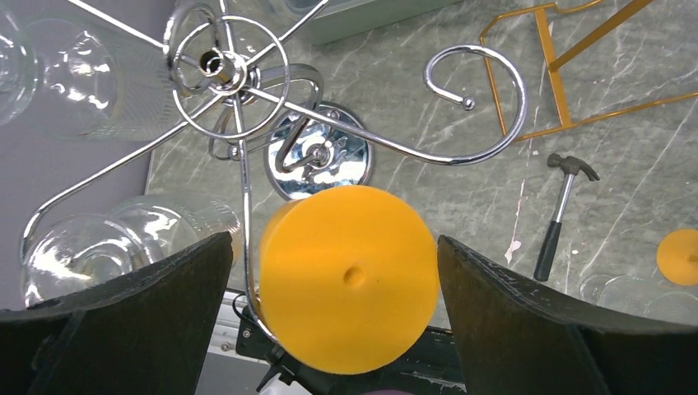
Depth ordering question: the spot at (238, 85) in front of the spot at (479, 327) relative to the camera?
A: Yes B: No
B
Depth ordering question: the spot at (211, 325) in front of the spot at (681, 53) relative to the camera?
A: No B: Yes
B
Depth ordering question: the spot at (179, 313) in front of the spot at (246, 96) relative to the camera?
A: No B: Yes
B
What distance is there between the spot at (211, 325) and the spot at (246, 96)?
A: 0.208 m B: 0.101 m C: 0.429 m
B
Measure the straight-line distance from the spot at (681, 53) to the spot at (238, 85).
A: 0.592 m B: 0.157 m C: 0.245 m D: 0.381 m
A
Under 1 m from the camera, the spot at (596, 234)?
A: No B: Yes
B
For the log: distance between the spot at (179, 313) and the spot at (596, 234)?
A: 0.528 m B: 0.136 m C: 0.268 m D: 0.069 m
A
